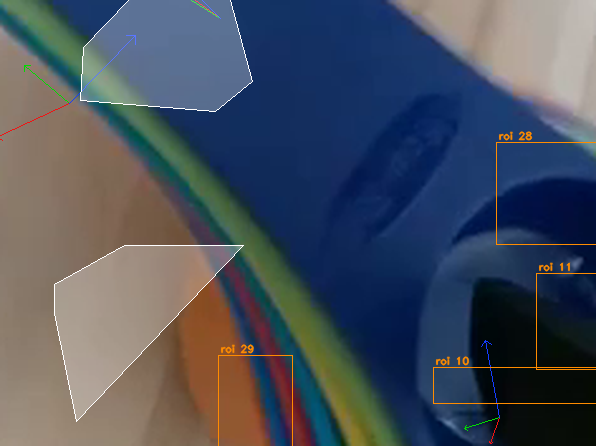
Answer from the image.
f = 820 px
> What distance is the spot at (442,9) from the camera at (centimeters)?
20.0 cm.
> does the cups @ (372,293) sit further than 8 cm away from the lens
Yes
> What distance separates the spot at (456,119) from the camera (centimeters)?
About 11.4 cm.
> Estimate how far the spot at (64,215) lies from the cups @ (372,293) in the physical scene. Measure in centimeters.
Looks like 7.7 cm.
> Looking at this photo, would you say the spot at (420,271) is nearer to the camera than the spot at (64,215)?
Yes
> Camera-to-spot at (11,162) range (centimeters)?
It's roughly 15.7 cm from the lens.
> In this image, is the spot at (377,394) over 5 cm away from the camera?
Yes
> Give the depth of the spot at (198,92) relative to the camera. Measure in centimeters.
Looks like 10.3 cm.
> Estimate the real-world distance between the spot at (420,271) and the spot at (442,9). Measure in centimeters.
Just about 10.6 cm.
